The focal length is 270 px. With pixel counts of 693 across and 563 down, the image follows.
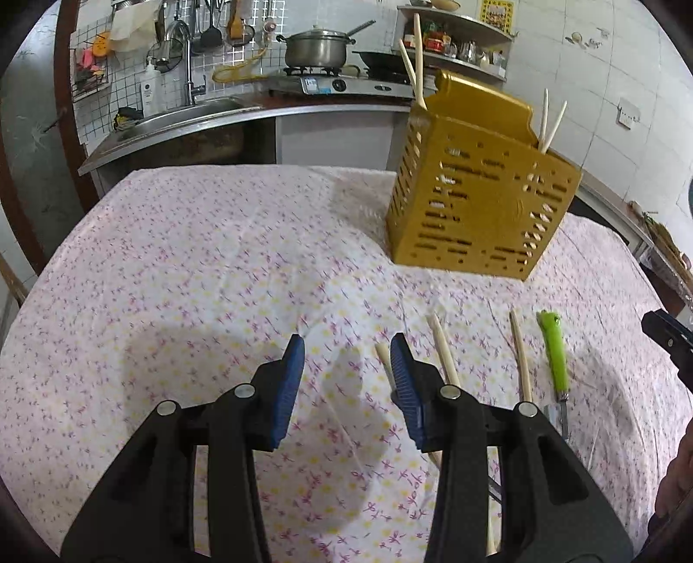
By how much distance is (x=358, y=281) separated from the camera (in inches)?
8.08

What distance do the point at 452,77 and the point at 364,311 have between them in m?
0.22

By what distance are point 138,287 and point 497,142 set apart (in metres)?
0.30

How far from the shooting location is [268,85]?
2.975 ft

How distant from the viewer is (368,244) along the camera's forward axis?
238 millimetres

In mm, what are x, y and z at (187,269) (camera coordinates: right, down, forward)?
(-131, -6, 194)

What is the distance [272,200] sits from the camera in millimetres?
278

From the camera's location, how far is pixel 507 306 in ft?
0.68

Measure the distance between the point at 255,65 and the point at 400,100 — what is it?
0.70 meters

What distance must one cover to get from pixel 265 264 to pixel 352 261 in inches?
2.78

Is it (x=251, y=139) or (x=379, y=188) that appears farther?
(x=251, y=139)

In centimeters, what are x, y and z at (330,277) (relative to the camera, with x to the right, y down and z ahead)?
(-1.2, 0.1, 20.5)

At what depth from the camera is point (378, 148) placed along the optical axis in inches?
42.27

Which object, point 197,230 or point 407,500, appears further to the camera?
point 197,230

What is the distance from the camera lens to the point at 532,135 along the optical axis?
0.20 m

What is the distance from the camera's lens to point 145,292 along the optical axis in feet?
0.56

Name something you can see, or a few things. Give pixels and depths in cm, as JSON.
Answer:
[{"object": "mustard-yellow slotted utensil holder", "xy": [481, 203], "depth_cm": 18.4}, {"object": "sink", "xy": [182, 115], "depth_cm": 76.0}, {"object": "green-handled utensil", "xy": [555, 353], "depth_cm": 16.7}]

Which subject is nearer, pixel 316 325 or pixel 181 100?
pixel 316 325
